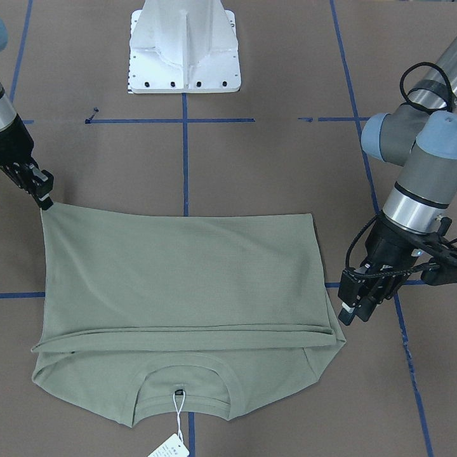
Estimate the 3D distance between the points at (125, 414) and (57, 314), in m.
0.210
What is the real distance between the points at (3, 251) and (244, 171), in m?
0.512
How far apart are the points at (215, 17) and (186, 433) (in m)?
0.857
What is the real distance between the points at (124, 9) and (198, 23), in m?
0.302
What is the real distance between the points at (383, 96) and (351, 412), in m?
0.727
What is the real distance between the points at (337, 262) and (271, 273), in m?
0.146
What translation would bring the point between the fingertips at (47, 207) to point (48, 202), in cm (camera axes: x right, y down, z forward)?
0.8, -0.8, -1.9
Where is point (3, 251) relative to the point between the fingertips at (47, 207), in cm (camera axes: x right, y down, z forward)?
-9.8, 8.2, 3.2
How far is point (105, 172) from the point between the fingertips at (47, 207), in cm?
16.1
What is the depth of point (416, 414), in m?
0.753
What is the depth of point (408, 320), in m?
0.826
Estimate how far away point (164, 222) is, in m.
0.877
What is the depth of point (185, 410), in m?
0.743
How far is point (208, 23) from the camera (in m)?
0.981
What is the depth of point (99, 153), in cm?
95.7
